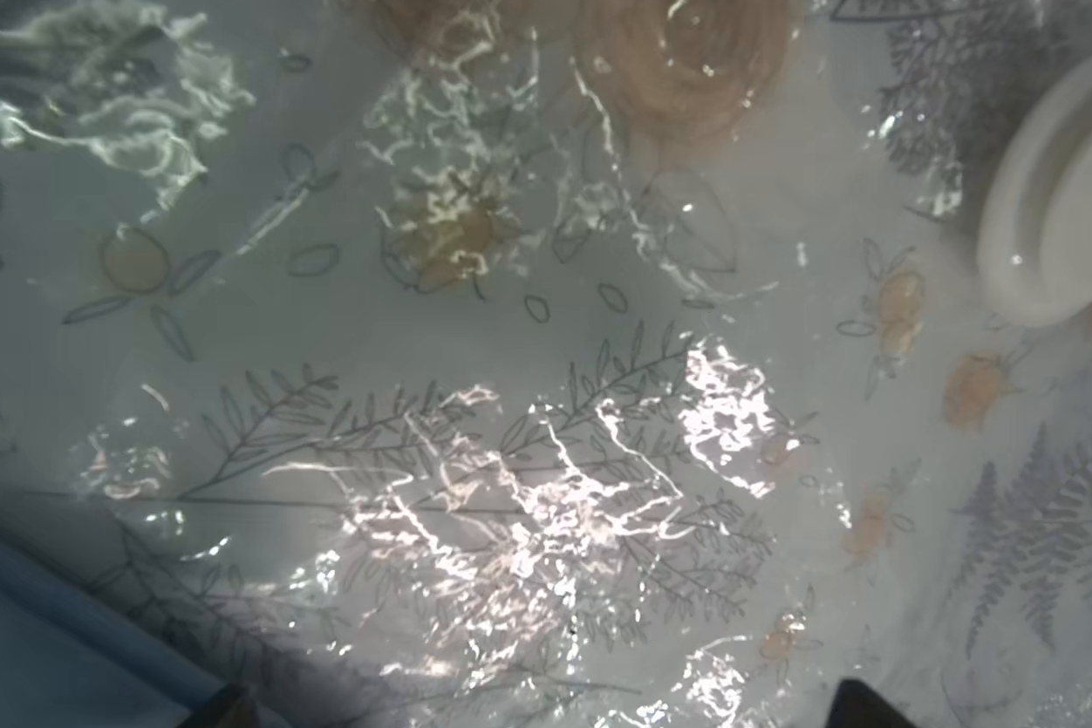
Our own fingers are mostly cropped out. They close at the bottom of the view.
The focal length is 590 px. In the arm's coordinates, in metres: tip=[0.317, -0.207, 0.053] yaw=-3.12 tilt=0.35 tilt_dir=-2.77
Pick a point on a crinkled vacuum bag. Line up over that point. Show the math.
Crinkled vacuum bag: pixel (370, 238)
Going straight down, the gripper lands at: (477, 571)
Offset right in the picture ≈ -0.017 m
Offset up in the picture ≈ 0.067 m
Picture right, in the arm's axes = (cos(yaw), sin(yaw)) = (cos(-3.12), sin(-3.12)) = (-1.000, -0.022)
Picture up, in the arm's axes = (-sin(yaw), cos(yaw)) = (0.022, -1.000)
Move = offset right × picture right + offset up × picture up = -0.017 × (-1.000, -0.022) + 0.067 × (0.022, -1.000) = (0.018, -0.067) m
Target = tip + move = (0.317, -0.207) + (0.018, -0.067) = (0.335, -0.274) m
Distance to move = √(0.018² + (-0.067)²) = 0.069 m
Already lined up (within 0.02 m)? 0.069 ≥ 0.02, so no
